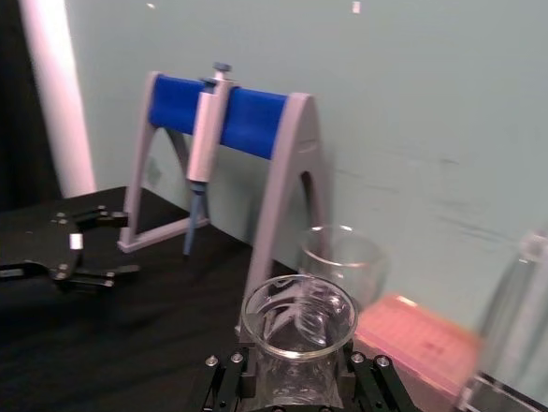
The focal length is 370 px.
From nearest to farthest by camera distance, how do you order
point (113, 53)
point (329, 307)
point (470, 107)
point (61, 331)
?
point (329, 307)
point (470, 107)
point (61, 331)
point (113, 53)

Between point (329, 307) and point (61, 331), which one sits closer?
point (329, 307)

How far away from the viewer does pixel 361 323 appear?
386mm

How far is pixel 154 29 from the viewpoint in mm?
664

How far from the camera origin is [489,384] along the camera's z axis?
1.228 feet

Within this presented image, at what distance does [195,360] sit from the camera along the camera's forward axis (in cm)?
39.2

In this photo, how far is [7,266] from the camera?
1.087 ft

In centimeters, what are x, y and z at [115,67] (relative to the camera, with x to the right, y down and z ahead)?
(-34.6, -30.1, 80.7)

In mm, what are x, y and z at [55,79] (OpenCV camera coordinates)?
(-552, -320, 934)

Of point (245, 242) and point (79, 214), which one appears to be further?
point (245, 242)

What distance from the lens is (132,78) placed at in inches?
30.20

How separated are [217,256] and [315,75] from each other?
313 mm

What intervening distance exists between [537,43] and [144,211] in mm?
664

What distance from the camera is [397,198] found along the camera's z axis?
41.8 cm

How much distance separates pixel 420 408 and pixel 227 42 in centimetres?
52.2

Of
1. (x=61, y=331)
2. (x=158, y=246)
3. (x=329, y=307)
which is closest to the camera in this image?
(x=329, y=307)

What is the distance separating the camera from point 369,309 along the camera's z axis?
405mm

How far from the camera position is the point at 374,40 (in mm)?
390

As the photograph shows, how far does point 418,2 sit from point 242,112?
20.6 centimetres

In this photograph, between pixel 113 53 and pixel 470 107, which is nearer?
pixel 470 107

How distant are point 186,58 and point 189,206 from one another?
0.918 feet

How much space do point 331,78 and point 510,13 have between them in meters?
0.185

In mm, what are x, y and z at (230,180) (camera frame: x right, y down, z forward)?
(-74, -43, 627)
